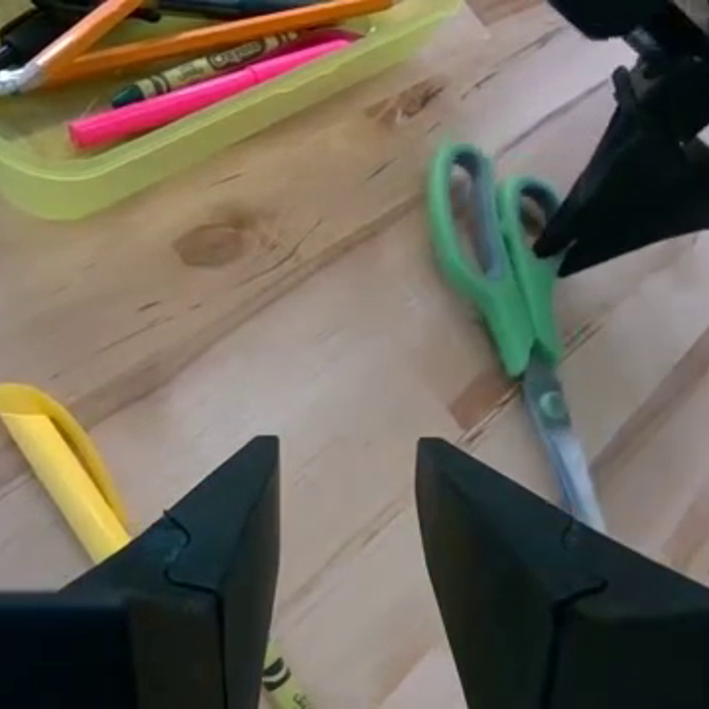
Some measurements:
After img = np.flipud(img), which side of the scissors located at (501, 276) is the green crayon on, left or right? -> left
If the robot clears objects from left to right in the image, which does it pick first, the scissors or the green crayon? -> the green crayon
In pixel coordinates with the origin at the top-left and y increasing downward, which has the smaller y value: the scissors or the green crayon? -> the green crayon
